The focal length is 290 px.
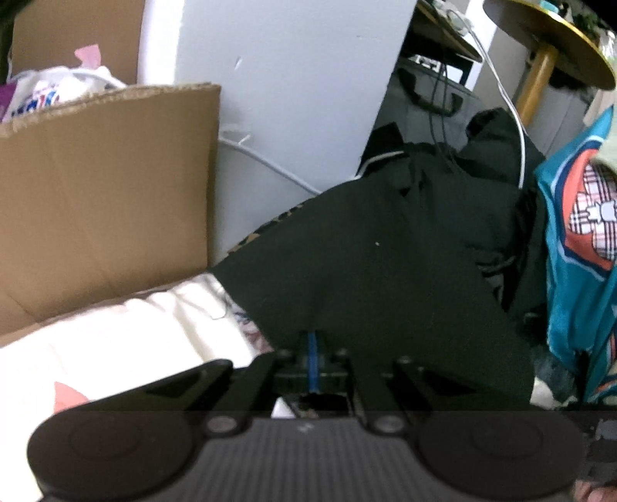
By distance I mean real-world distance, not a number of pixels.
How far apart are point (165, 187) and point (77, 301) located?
17.1 centimetres

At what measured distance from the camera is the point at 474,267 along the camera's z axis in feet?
0.959

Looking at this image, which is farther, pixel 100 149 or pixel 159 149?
pixel 159 149

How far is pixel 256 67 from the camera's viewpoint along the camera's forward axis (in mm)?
191

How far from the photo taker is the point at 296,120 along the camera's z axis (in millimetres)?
255

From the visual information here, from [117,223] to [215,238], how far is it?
124mm

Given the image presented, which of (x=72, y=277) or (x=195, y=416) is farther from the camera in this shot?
(x=72, y=277)

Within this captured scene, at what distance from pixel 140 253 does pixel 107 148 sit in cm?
11.5

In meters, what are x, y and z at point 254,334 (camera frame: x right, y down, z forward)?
(-0.050, 0.060, 0.256)

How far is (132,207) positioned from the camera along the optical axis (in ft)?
0.603

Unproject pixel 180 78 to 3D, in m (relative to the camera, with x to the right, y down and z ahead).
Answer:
(-0.097, -0.146, 0.164)

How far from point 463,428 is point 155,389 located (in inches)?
3.32

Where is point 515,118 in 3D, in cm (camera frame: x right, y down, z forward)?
(36.7, -26.6, 34.5)

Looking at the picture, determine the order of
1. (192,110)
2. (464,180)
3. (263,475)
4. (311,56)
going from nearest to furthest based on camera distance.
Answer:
(263,475) < (192,110) < (311,56) < (464,180)

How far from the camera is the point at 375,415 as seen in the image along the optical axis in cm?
6.0

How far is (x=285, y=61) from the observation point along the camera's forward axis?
0.651 ft

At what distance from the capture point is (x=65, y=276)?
0.200 m

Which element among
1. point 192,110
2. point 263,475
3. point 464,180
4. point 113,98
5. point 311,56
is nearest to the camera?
point 263,475

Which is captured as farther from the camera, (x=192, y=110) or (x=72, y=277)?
(x=72, y=277)

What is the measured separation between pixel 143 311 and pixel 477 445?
0.907ft

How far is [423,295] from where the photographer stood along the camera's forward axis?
0.807 feet

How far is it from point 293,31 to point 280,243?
0.189 metres

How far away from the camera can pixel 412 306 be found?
0.235 m
